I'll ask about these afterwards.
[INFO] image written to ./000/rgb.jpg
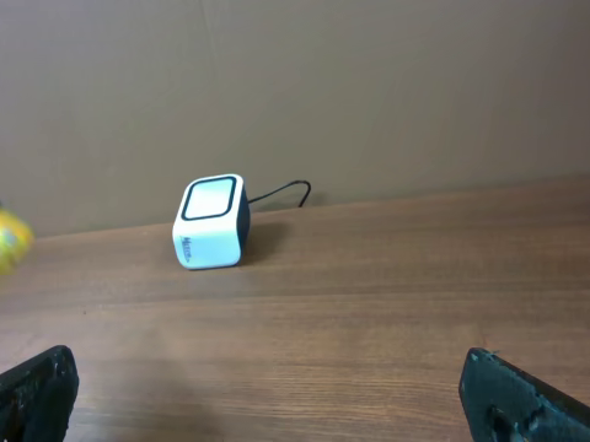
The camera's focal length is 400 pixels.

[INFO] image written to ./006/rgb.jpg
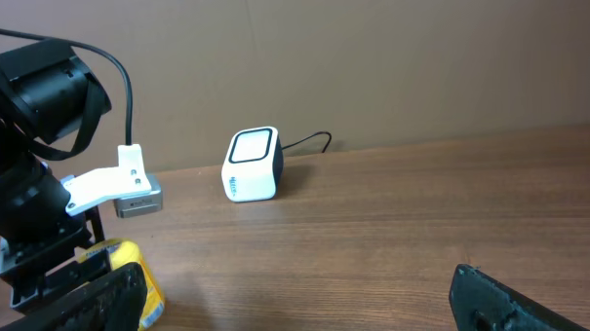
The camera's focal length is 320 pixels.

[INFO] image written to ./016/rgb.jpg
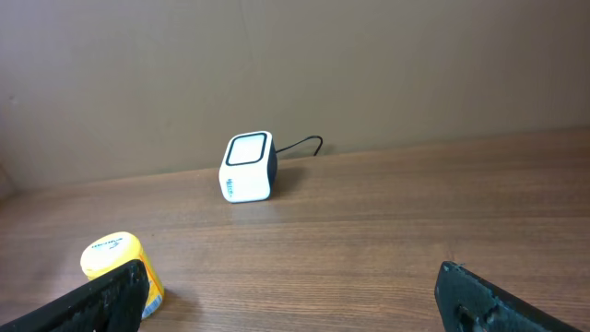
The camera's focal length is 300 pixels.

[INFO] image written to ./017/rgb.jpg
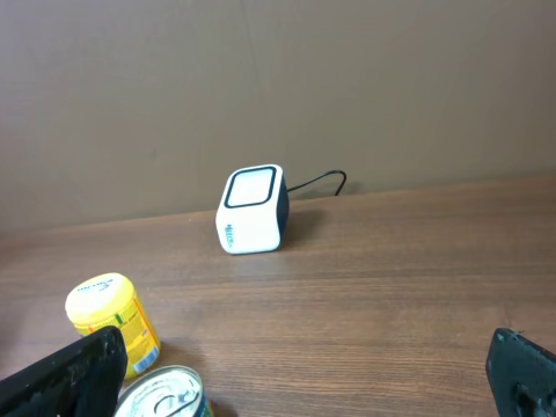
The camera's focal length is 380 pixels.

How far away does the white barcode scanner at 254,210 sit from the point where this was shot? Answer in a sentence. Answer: The camera sees the white barcode scanner at 254,210 at a depth of 51.9cm.
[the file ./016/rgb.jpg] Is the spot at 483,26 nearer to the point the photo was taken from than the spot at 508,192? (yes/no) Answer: no
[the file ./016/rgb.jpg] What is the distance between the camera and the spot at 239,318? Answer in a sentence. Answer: Looking through the camera, the spot at 239,318 is about 31.2cm away.
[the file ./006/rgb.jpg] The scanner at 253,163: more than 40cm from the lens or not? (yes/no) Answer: yes
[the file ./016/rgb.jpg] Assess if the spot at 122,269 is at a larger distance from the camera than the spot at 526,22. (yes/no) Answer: no
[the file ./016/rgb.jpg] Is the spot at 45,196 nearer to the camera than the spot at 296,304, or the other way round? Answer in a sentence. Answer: For the spot at 296,304 versus the spot at 45,196, closer to the camera is the spot at 296,304.
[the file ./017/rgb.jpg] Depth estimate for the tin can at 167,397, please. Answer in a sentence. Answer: Relative to the camera, the tin can at 167,397 sits at a depth of 29.9cm.
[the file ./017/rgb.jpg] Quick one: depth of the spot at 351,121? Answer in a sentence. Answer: In camera coordinates, the spot at 351,121 has a depth of 59.7cm.
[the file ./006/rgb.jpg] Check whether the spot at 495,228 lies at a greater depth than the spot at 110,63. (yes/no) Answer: no
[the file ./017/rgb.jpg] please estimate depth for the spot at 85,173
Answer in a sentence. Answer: As far as I can tell, the spot at 85,173 is 78.7cm from the camera.
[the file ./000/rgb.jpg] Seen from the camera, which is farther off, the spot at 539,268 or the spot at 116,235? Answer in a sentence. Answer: Comparing the spot at 539,268 with the spot at 116,235, the object at greater depth is the spot at 116,235.
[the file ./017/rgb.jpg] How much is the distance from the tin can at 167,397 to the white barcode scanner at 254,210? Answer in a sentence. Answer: The straight-line distance between the tin can at 167,397 and the white barcode scanner at 254,210 is 26.9cm.
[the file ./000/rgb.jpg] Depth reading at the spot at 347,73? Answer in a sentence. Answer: From where the picture was taken, the spot at 347,73 is about 56.6cm away.
